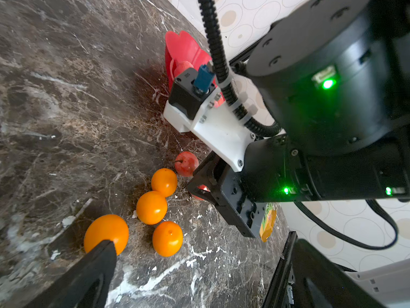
(1) sideways move needed to align with the orange fruit near <105, 233>?
Solution: left: 7.6cm
(2) how far is the orange fruit near <105, 233> in front of gripper along the direction its pointing
Solution: 3.6cm
